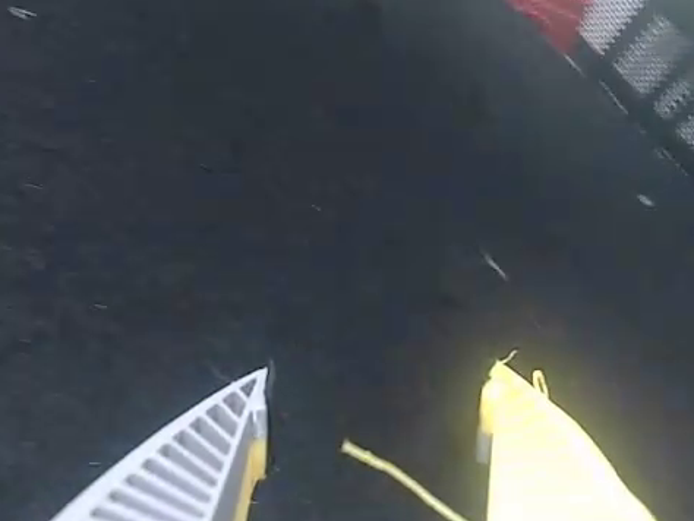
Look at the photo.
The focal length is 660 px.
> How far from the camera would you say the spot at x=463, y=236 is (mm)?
310 mm
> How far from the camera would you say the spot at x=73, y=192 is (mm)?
244 mm
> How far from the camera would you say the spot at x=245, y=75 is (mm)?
315 mm
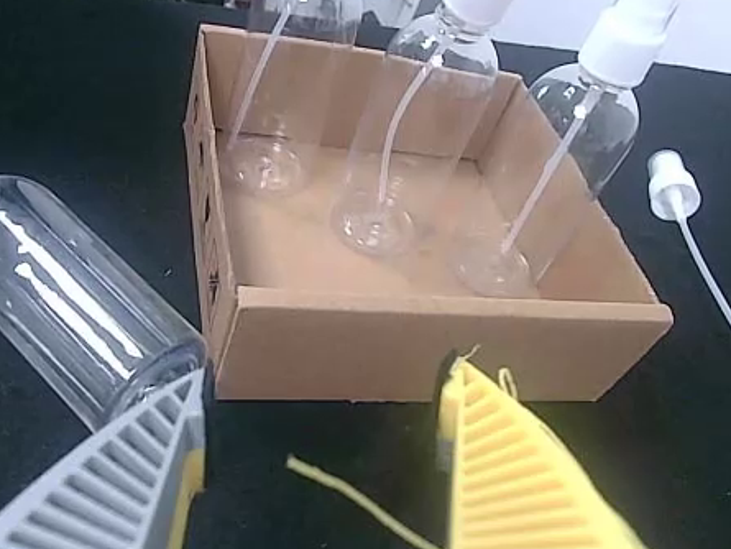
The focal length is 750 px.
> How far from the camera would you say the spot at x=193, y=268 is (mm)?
285 mm
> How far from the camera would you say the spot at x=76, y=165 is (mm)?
303 mm
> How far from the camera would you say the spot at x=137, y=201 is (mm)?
301 mm
